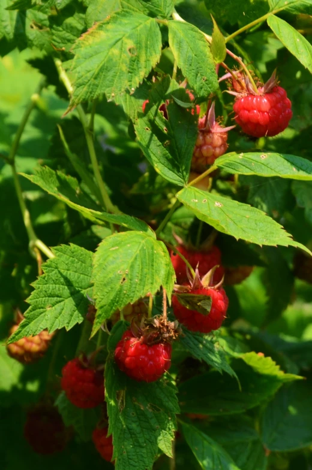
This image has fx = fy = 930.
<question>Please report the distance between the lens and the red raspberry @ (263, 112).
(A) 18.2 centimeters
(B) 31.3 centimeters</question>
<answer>B</answer>
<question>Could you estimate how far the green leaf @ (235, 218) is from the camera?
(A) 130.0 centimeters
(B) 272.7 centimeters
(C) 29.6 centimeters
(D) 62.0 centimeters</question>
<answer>C</answer>
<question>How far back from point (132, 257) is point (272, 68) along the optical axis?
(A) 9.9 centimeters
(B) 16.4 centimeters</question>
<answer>A</answer>
